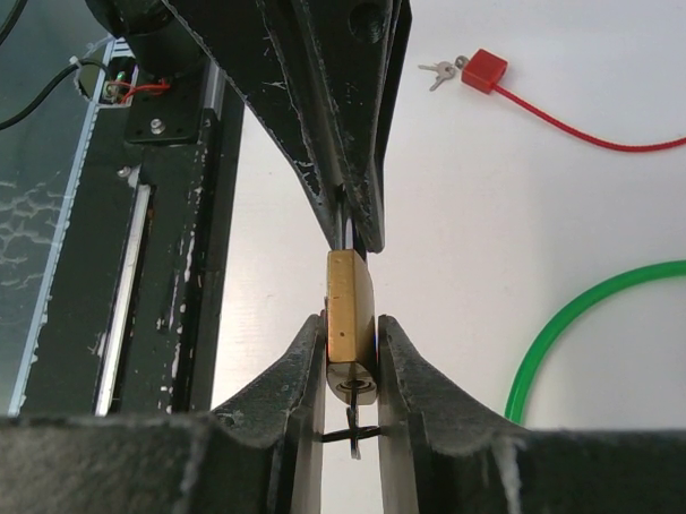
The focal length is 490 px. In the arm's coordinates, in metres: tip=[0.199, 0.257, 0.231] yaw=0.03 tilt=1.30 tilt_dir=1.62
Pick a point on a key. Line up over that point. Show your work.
Key: at (444, 68)
Going straight down, the gripper lands at: (354, 327)
Gap right in the image ≈ 0.067 m
Gap up in the image ≈ 0.326 m
Image right, in the arm's axes = (cos(yaw), sin(yaw)) = (cos(0.03), sin(0.03)) = (1.000, 0.030)
Image up, in the arm's axes = (-sin(yaw), cos(yaw)) = (-0.030, 1.000)
Move = gap right × image right + gap up × image up = 0.067 × (1.000, 0.030) + 0.326 × (-0.030, 1.000) = (0.057, 0.328) m
New position = tip + move = (0.199, 0.257) + (0.057, 0.328) = (0.256, 0.585) m
Length of the move = √(0.057² + 0.328²) = 0.333 m
Lined up before the move (within 0.02 m)? 0.333 ≥ 0.02, so no
